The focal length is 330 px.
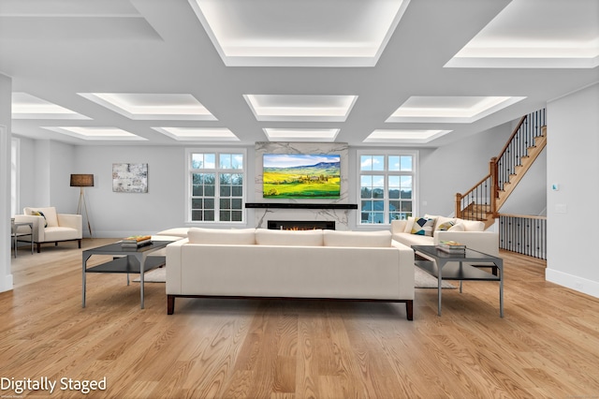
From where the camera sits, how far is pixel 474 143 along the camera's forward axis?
9508 millimetres

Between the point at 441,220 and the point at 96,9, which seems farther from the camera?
the point at 441,220

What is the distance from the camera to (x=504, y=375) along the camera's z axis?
7.04 feet

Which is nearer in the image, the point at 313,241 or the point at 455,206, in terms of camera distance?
the point at 313,241

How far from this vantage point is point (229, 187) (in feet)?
29.5

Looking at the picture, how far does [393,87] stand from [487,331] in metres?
2.94

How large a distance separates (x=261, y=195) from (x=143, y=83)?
4468 mm

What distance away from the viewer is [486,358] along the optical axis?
237 cm

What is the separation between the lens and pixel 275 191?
8336 mm

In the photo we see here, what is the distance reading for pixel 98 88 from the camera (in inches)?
173

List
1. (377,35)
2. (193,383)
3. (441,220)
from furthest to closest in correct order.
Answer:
(441,220), (377,35), (193,383)

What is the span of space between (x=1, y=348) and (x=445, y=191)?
937 centimetres

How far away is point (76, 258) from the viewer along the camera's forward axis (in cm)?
613

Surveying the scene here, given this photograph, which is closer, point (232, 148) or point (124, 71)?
point (124, 71)

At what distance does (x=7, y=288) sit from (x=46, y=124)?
385cm

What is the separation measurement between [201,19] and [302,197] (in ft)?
19.4

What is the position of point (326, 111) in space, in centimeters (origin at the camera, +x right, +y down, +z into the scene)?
(50, -165, 626)

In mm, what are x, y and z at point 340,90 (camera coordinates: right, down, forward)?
(534, -1431, 4344)

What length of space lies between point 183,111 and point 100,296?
3719 mm

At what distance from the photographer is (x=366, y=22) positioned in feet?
10.2

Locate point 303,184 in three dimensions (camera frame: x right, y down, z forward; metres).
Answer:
(0.11, -0.36, 8.32)

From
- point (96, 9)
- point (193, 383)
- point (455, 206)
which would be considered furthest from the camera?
point (455, 206)

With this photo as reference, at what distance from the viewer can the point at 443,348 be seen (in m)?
2.51
